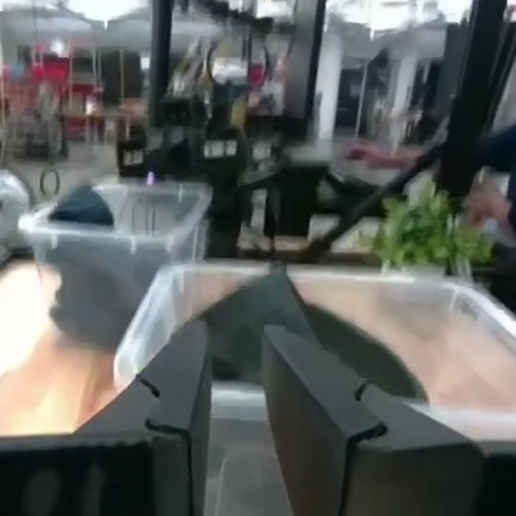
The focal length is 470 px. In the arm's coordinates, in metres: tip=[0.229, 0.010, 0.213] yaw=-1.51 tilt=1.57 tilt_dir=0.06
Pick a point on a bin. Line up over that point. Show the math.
Bin: at (390, 307)
Where the gripper would land: below the picture
Offset right in the picture ≈ 0.157 m
Offset up in the picture ≈ 0.262 m
Picture right, in the arm's axes = (cos(yaw), sin(yaw)) = (cos(-1.51), sin(-1.51)) = (0.061, -0.998)
Picture up, in the arm's axes = (-sin(yaw), cos(yaw)) = (0.998, 0.061)
Move = offset right · picture right + offset up · picture up = 0.157 · (0.061, -0.998) + 0.262 · (0.998, 0.061) = (0.271, -0.141) m
New position = tip + move = (0.229, 0.010) + (0.271, -0.141) = (0.500, -0.131) m
Distance to move = √(0.271² + (-0.141)²) = 0.305 m
Lined up to begin with (within 0.02 m)? 0.305 ≥ 0.02, so no
